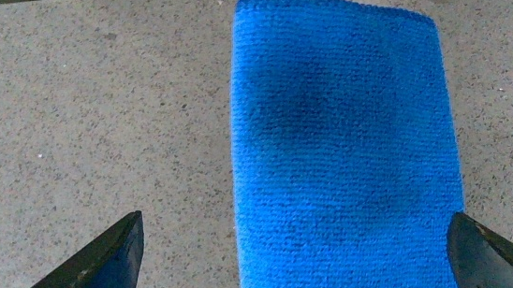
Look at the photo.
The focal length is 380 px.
<question>Tell me the along-axis distance from the gripper's tips to the blue towel at (347,180). I need it in inches. Format: JSON</question>
<answer>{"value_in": 2.0}</answer>
<question>Is the pointing axis of your fingers within 0.8 inches of the blue towel at (347,180)? Format: JSON</question>
<answer>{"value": false}</answer>
